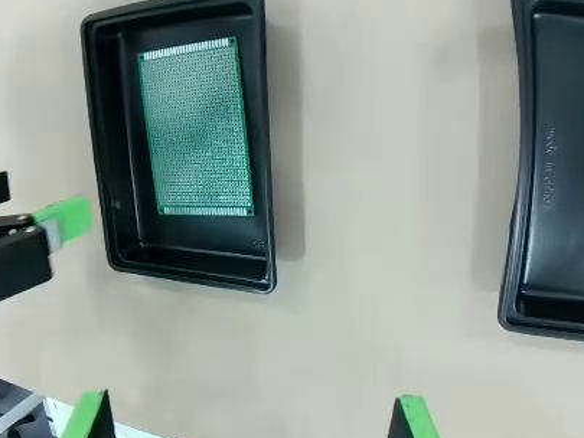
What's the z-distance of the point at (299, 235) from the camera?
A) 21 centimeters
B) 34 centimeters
B
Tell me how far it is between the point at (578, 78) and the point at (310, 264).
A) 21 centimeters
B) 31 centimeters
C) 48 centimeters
A
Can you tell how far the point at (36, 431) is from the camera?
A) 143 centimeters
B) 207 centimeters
B
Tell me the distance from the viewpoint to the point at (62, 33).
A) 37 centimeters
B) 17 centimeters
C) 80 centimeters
A
